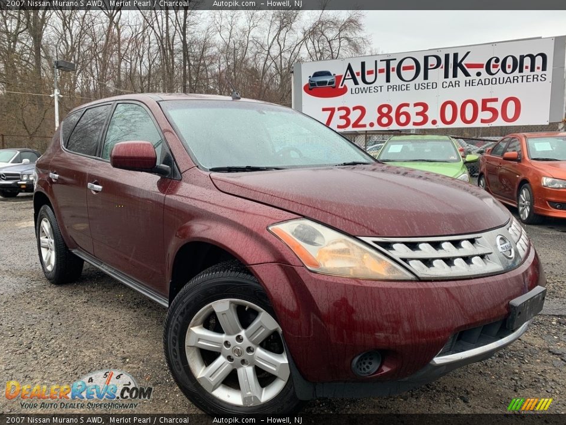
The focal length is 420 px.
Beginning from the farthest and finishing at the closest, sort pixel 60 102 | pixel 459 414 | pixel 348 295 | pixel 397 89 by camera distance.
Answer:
pixel 60 102 → pixel 397 89 → pixel 459 414 → pixel 348 295

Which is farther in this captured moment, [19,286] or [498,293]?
[19,286]

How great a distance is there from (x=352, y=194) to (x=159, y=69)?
2772 cm

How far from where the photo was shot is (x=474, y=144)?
71.3ft

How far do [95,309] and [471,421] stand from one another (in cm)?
269

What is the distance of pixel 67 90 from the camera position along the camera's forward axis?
2274 centimetres

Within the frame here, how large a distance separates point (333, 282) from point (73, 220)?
258 centimetres

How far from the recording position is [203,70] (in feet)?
92.3

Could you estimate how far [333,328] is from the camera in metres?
1.49

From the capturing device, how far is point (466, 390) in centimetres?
217

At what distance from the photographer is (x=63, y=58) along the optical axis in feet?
77.6

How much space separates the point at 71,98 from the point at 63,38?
3.75m

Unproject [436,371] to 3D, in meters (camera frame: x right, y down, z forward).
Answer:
(0.57, 0.59, 1.55)

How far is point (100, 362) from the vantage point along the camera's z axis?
2.45 m

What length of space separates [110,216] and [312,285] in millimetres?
1748

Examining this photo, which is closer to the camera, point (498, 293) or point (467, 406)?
point (498, 293)

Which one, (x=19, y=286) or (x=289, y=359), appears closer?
(x=289, y=359)

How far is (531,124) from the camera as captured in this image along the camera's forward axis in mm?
9956

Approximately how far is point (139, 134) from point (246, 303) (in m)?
1.54

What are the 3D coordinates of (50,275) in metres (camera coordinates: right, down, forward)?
(-2.11, 0.57, 3.79)

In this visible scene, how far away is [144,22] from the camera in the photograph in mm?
26303

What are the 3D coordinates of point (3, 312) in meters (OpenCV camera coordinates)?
(-2.13, 0.76, 3.19)

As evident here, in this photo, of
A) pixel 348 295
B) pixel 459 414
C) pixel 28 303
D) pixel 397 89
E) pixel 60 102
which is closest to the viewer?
pixel 348 295
